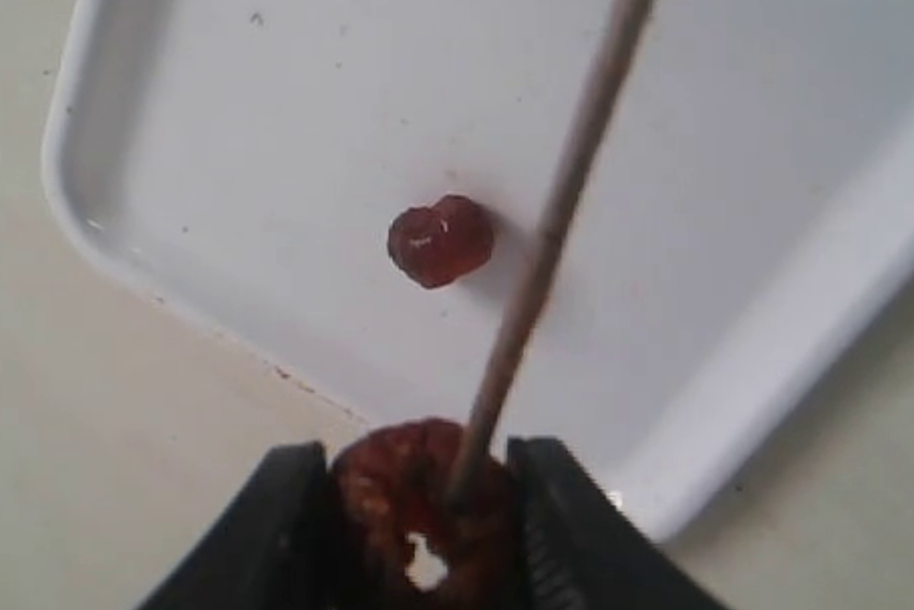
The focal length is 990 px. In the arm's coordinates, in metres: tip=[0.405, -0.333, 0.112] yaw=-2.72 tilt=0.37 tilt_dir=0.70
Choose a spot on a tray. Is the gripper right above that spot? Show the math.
Tray: at (339, 13)
Spot straight below the gripper: (415, 515)
Gap right in the image ≈ -0.063 m
Gap up in the image ≈ 0.029 m
Image right, in the arm's axes = (cos(yaw), sin(yaw)) = (cos(-2.72), sin(-2.72)) = (-0.912, -0.409)
Image up, in the arm's axes = (-sin(yaw), cos(yaw)) = (0.409, -0.912)
Move = gap right × image right + gap up × image up = -0.063 × (-0.912, -0.409) + 0.029 × (0.409, -0.912) = (0.069, -0.001) m
Goal = tip + move = (0.405, -0.333) + (0.069, -0.001) = (0.474, -0.334) m
Length of the move = √(0.069² + (-0.001)²) = 0.069 m
Lined up (within 0.02 m)? 0.069 ≥ 0.02, so no
